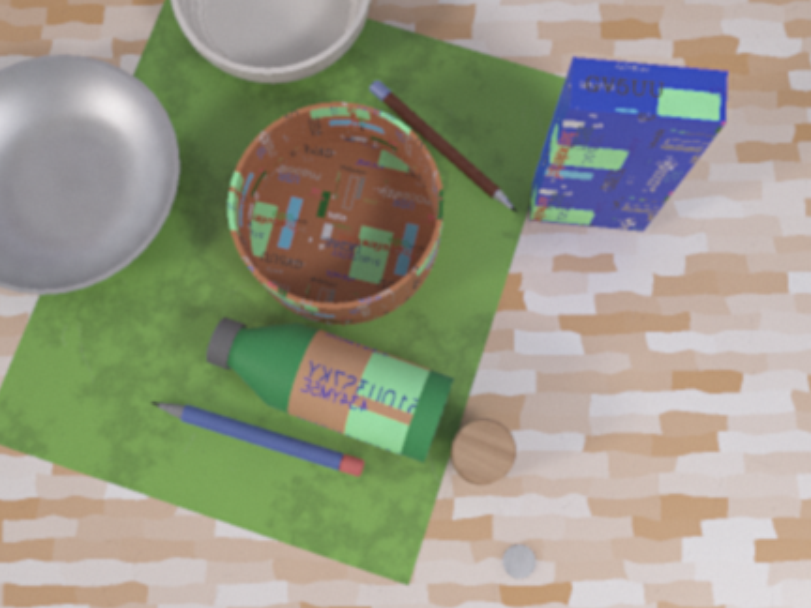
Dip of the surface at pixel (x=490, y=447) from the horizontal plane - 0°
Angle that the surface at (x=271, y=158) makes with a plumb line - 2°
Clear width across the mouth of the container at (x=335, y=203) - 12.3 cm
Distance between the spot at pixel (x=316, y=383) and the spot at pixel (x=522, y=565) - 16.9 cm
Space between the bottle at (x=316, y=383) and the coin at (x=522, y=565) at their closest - 7.4 cm
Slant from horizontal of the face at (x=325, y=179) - 0°
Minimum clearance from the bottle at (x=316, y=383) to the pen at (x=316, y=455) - 1.5 cm
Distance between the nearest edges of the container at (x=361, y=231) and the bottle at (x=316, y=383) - 0.7 cm
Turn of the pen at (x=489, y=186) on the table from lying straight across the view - 44°
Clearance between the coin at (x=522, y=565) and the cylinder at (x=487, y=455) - 3.9 cm
